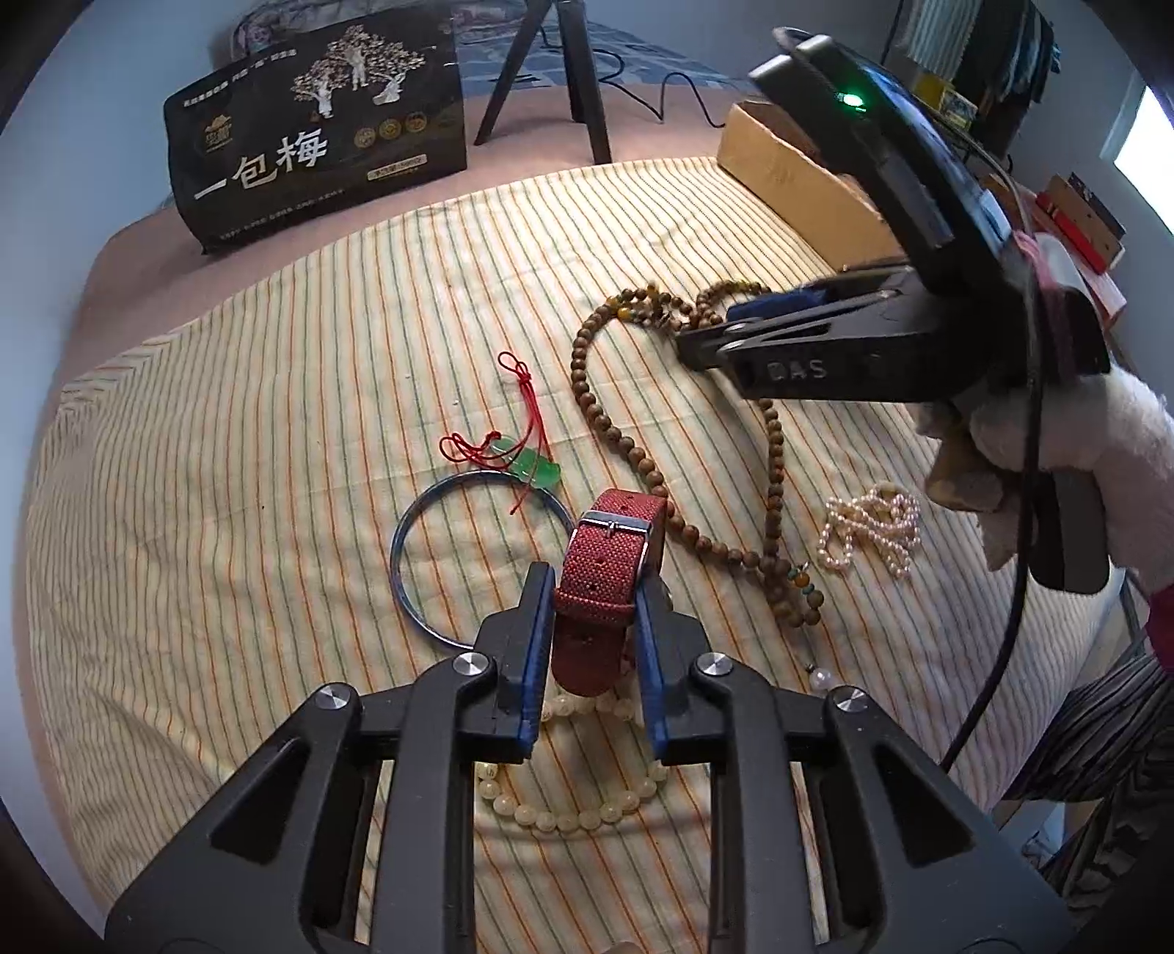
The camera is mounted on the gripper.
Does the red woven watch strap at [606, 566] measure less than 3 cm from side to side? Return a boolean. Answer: True
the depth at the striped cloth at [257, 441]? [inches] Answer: Around 6.8 in
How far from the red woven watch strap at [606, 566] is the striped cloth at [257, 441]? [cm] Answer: Around 17.8 cm
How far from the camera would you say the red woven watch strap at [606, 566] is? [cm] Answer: Around 10.6 cm
